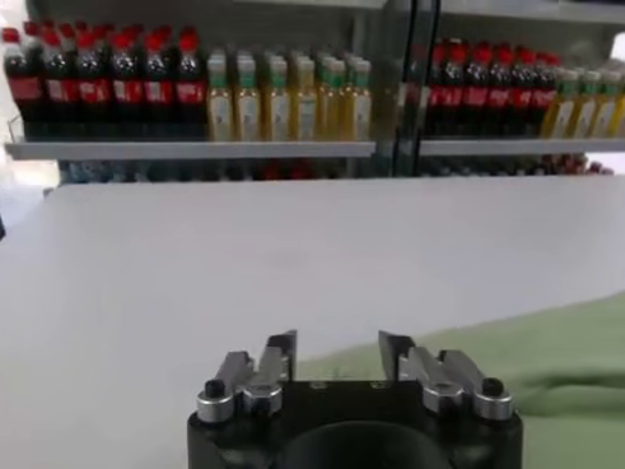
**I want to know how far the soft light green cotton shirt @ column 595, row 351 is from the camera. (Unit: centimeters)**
32.1 cm

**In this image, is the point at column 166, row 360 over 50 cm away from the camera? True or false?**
false

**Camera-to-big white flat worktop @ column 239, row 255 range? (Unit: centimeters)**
44.3 cm

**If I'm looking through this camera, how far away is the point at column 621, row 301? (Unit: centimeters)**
39.3 cm

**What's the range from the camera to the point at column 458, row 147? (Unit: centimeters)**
118.1 cm

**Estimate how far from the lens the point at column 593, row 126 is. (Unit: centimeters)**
126.8 cm

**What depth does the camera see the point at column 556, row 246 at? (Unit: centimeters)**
50.1 cm

